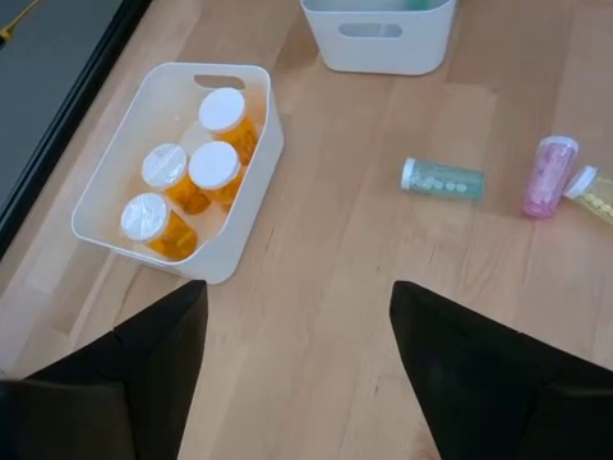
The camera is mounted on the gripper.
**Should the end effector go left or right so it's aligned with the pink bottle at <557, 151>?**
right

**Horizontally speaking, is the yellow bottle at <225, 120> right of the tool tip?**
no

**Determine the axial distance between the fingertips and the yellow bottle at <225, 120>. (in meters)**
0.294 m

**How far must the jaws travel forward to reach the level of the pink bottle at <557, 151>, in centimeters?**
23.1 cm

